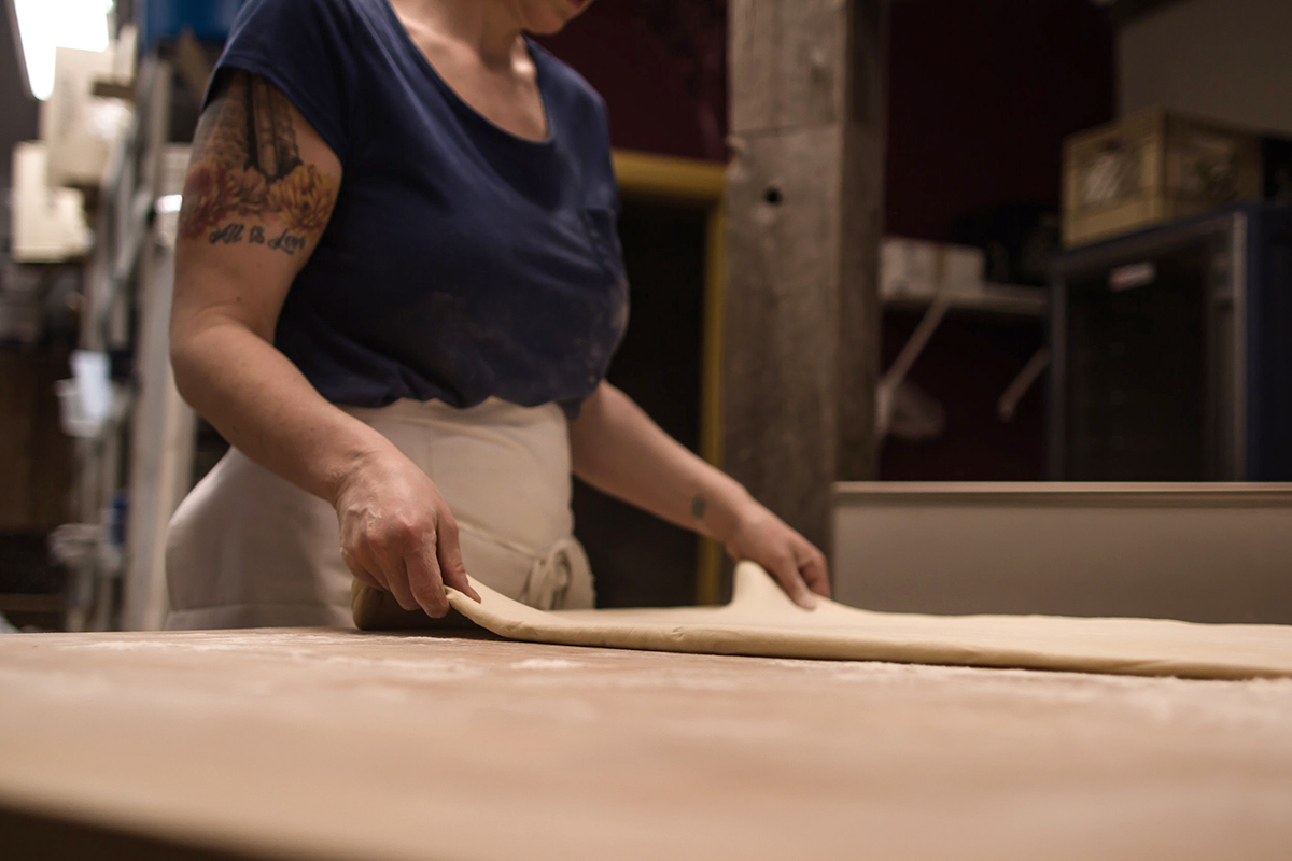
distance between the yellow door frame seen at x=710, y=200 and the spot at x=987, y=229 - 0.99 metres
proximity winner the metal shelving rack seen at x=138, y=394 vs the yellow door frame - the metal shelving rack
farther object (the spot at x=1262, y=343 | the spot at x=490, y=535) - the spot at x=1262, y=343
the spot at x=941, y=547 camera range - 1.70 metres
